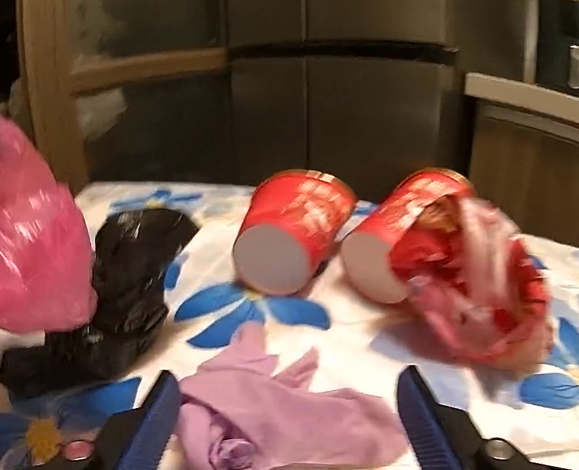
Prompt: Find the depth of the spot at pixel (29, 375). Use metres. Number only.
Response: 0.15

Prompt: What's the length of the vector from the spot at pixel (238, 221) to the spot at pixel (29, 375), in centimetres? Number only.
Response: 24

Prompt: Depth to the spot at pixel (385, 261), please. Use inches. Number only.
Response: 8

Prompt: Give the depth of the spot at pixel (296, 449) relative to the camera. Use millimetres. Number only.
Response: 127

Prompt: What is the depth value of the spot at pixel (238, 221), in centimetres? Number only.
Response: 36

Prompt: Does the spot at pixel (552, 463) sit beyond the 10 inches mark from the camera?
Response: Nope

